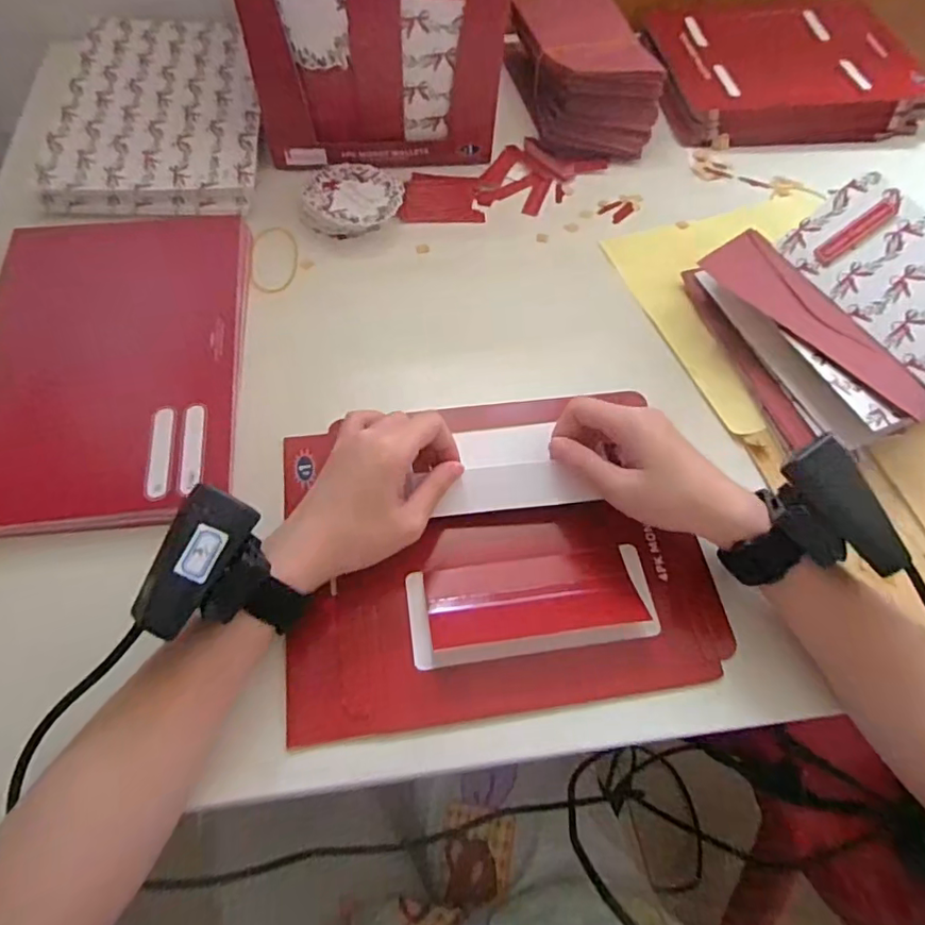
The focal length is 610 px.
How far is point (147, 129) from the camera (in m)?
0.55
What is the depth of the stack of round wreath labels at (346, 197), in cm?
51.7
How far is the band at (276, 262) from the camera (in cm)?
49.7
